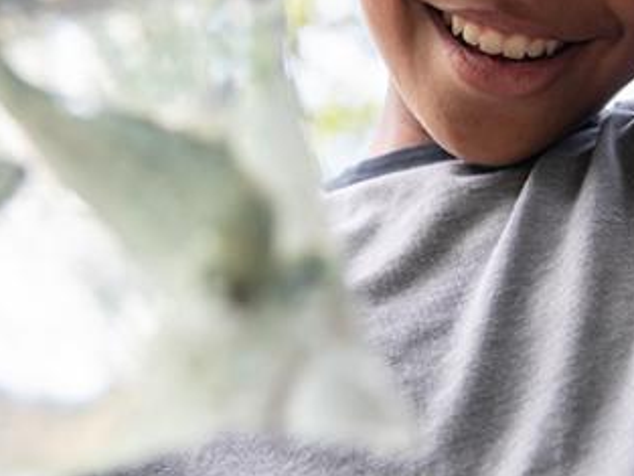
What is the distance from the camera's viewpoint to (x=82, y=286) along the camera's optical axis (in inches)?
15.2

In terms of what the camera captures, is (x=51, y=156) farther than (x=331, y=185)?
No

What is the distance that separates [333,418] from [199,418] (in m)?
0.03

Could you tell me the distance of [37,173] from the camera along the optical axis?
39 cm

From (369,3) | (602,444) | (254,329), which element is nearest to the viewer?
(254,329)

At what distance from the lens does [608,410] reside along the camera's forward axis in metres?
0.66

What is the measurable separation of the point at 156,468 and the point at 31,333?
0.36 meters

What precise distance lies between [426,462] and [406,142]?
0.25 metres

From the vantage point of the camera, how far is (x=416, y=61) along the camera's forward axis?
0.79m

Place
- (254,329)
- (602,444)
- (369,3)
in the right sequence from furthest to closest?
(369,3) > (602,444) > (254,329)

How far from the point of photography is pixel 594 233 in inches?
28.3

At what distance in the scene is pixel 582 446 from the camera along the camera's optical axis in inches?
25.4

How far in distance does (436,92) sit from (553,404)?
0.60 feet

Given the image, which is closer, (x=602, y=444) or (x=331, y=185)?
(x=602, y=444)

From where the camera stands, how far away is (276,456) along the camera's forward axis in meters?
0.71

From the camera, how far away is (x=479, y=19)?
0.76 m

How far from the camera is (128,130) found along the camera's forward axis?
38 centimetres

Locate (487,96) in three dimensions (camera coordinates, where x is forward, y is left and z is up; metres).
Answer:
(0.77, -0.08, 0.06)

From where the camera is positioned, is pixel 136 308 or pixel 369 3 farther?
pixel 369 3

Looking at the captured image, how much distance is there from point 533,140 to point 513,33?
55mm

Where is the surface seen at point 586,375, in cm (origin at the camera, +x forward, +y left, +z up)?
(67, -11, -5)

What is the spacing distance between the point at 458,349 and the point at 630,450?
0.32ft

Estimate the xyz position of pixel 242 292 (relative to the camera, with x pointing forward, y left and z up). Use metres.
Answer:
(0.36, 0.02, -0.01)
